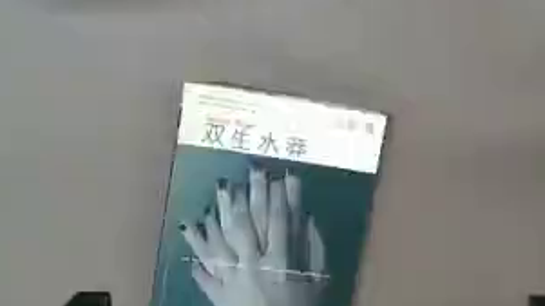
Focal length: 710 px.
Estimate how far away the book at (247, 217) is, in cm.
58.1
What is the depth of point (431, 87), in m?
0.585
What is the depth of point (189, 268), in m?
0.575
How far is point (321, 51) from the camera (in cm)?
58.7
